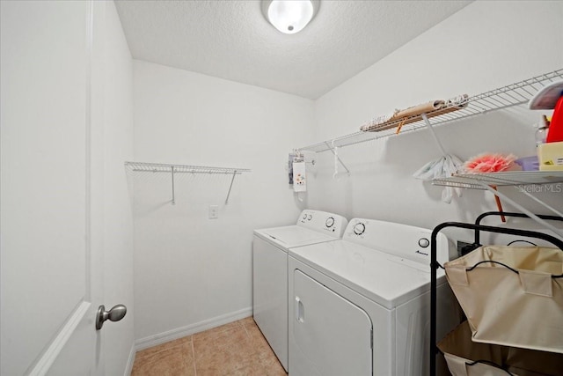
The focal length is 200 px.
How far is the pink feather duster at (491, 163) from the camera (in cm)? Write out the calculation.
Endpoints: (462, 168), (518, 165)
Actual size: about 27.2 cm
Size in pixels = sqrt((518 - 462)^2 + (168 - 165)^2) = 56 px
Depth = focal length * actual size / size in pixels = 200 * 27.2 / 56 = 97.1 cm
